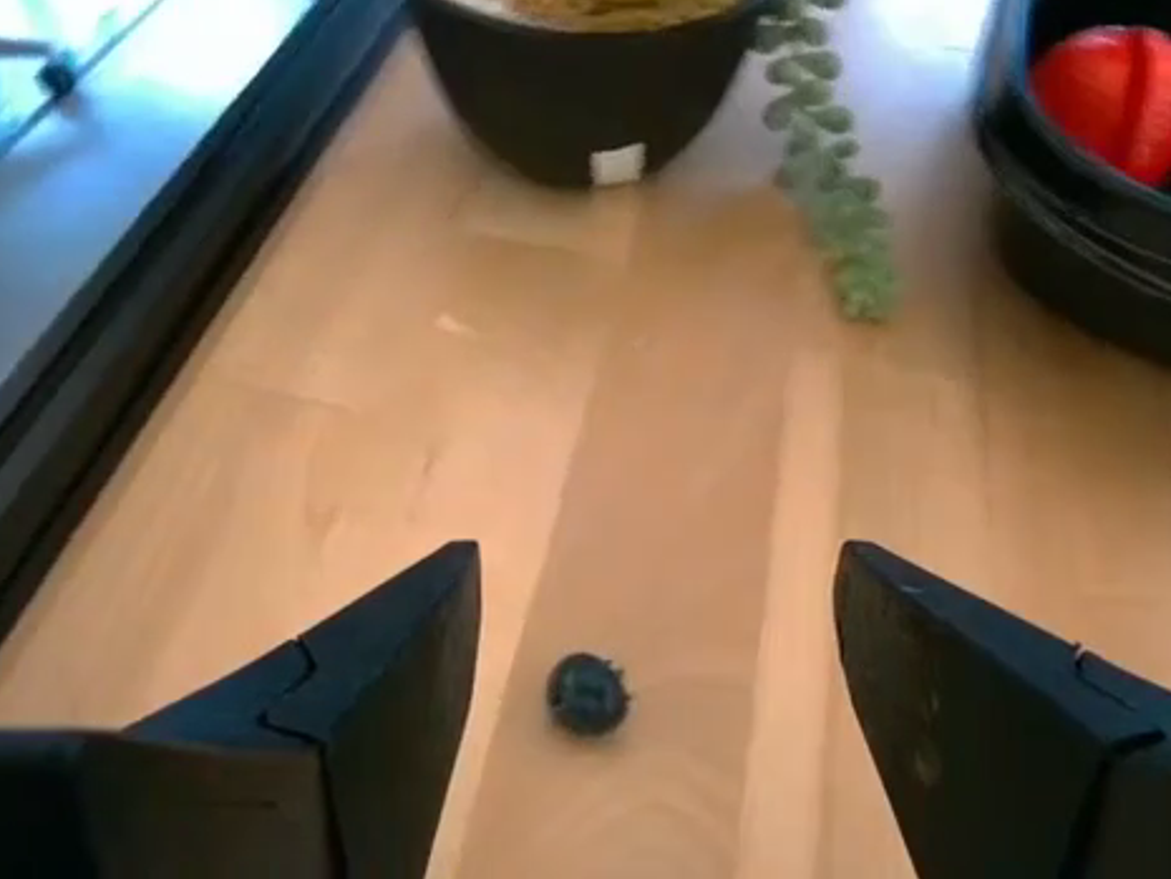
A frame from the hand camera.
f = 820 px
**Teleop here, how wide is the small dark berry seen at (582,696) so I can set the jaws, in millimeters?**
15

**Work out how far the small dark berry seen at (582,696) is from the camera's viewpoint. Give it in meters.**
0.15

